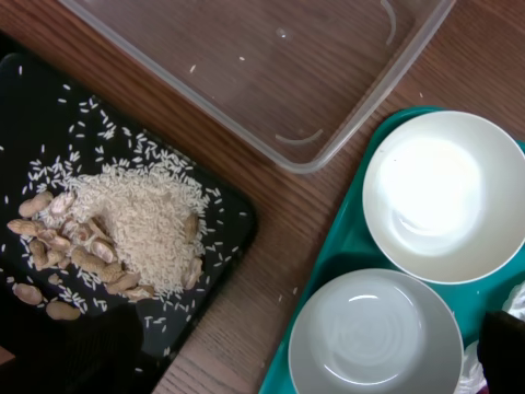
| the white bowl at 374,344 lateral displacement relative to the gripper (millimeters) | right: 51 |
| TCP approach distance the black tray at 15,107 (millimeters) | 222 |
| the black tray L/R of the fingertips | left |
